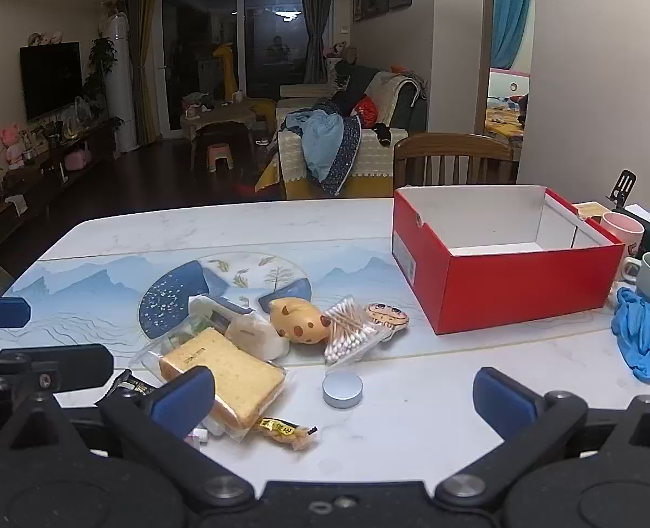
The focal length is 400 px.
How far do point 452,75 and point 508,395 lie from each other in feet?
7.726

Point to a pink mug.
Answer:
(624, 230)

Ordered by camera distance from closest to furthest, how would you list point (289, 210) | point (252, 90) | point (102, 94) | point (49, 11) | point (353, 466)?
point (353, 466) < point (289, 210) < point (49, 11) < point (102, 94) < point (252, 90)

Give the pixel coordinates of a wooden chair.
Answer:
(454, 159)

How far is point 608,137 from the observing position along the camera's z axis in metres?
0.828

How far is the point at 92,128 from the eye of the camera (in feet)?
11.781

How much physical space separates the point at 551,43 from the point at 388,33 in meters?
2.103

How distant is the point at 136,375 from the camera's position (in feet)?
1.364

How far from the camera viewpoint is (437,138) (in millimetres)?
1288

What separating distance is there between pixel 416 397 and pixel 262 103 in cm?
440.7

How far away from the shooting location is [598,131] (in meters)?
0.868

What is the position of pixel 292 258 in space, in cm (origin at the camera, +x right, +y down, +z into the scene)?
(-5.1, -1.0, 63.8)

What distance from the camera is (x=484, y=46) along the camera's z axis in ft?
6.473

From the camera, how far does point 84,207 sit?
114.57 inches

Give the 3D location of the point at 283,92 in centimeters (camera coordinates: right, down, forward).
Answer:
(-53.2, -210.2, 465.7)

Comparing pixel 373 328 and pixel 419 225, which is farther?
pixel 419 225

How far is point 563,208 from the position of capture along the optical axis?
57.1 cm

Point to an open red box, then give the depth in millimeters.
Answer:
[503, 260], 421 millimeters

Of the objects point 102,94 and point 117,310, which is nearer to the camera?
point 117,310

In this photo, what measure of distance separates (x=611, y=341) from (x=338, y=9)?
4.949 meters
